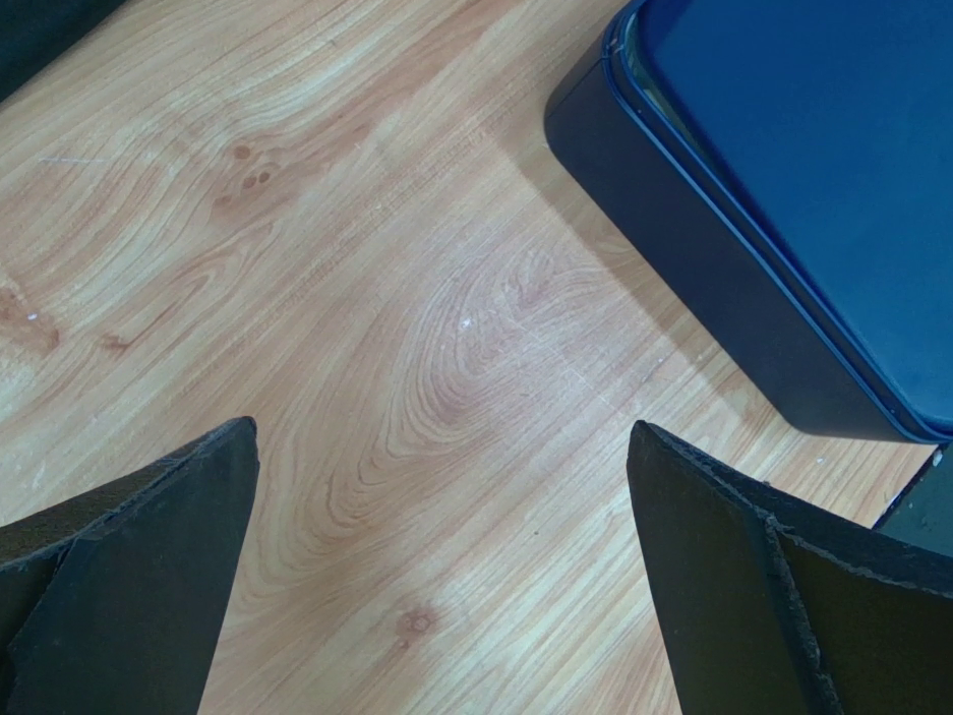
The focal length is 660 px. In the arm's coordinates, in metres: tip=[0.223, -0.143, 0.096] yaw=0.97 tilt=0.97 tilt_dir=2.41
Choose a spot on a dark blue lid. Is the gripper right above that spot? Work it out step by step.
Dark blue lid: pixel (880, 98)
Where the gripper would land: (395, 428)
Gap right in the picture ≈ 0.145 m
Gap up in the picture ≈ 0.108 m
Picture right, in the arm's axes = (cos(yaw), sin(yaw)) = (cos(0.97), sin(0.97)) = (0.565, 0.825)
Picture up, in the arm's axes = (-sin(yaw), cos(yaw)) = (-0.825, 0.565)
Move = gap right · picture right + gap up · picture up = 0.145 · (0.565, 0.825) + 0.108 · (-0.825, 0.565) = (-0.007, 0.181) m
Target = tip + move = (0.223, -0.143) + (-0.007, 0.181) = (0.216, 0.038) m
Distance to move = √((-0.007)² + 0.181²) = 0.181 m
Lined up (within 0.02 m)? 0.181 ≥ 0.02, so no
